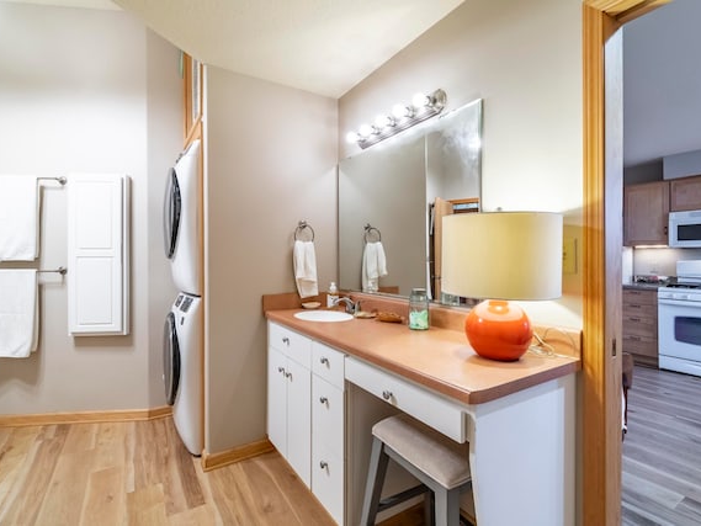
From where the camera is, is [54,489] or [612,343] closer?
[612,343]

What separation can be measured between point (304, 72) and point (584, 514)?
2.43 metres

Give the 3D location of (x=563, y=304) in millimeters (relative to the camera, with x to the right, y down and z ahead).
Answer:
(759, 149, 1232)

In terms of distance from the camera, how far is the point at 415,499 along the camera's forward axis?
5.38ft

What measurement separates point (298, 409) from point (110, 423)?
1.81 m

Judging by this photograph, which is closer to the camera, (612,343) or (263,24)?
(612,343)

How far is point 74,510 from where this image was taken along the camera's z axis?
67.5 inches

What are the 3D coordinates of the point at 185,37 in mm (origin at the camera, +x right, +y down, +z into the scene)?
(-803, -1101, 1749)

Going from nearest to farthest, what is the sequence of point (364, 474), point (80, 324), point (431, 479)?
point (431, 479) → point (364, 474) → point (80, 324)

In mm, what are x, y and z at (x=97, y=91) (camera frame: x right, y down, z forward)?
(-1881, -1279, 2696)

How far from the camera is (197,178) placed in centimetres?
211

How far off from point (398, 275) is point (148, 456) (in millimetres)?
1875

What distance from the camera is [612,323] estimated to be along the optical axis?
115 centimetres

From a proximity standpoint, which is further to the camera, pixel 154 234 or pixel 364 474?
pixel 154 234

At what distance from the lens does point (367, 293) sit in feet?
7.23

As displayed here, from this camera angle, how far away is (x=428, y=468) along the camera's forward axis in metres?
1.13

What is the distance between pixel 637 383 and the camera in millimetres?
3381

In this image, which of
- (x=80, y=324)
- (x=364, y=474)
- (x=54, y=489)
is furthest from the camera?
(x=80, y=324)

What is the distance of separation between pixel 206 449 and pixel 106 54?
2.90 m

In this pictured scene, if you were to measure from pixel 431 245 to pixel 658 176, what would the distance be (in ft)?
15.1

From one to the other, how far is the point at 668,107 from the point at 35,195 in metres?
4.98

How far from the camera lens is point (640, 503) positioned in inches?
66.8

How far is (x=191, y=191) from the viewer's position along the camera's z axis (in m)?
2.11
